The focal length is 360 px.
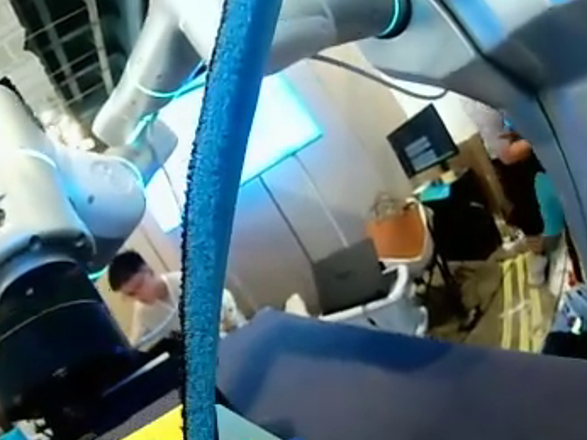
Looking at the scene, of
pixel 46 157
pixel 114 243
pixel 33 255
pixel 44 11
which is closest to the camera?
pixel 33 255

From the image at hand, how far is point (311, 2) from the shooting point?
34.3 centimetres

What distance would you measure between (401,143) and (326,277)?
143.4cm

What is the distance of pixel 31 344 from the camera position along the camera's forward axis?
0.338 ft

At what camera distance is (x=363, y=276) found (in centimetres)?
149.8

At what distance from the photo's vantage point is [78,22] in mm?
4367

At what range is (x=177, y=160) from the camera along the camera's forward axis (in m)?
1.888

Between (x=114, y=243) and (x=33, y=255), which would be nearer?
(x=33, y=255)

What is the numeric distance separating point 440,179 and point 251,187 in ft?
4.354

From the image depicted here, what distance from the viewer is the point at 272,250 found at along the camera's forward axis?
2.186 metres

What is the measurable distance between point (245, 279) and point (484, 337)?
4.558 feet

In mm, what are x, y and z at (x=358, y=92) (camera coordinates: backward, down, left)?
(-2647, -981, -542)

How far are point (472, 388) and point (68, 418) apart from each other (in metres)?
0.351

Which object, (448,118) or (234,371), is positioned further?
(448,118)

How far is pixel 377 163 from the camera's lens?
100.62 inches

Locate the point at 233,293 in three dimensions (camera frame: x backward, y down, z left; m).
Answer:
(-2.066, 0.430, 0.351)

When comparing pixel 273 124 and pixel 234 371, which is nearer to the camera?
pixel 234 371

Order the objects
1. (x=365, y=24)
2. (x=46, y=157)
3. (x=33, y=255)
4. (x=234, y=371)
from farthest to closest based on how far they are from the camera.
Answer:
(x=234, y=371)
(x=365, y=24)
(x=46, y=157)
(x=33, y=255)

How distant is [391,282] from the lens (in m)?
1.551

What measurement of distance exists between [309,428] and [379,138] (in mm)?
2484

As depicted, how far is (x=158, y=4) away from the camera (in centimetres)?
33.5

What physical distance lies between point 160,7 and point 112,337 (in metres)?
0.365

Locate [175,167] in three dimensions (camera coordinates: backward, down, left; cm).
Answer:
(-188.5, -29.9, 63.4)
